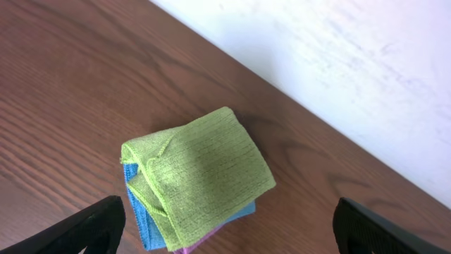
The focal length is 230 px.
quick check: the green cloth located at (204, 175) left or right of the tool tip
Left
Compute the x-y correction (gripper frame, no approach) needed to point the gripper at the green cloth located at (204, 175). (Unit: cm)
Left 2 cm, down 9 cm
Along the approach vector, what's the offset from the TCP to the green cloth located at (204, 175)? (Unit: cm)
14 cm
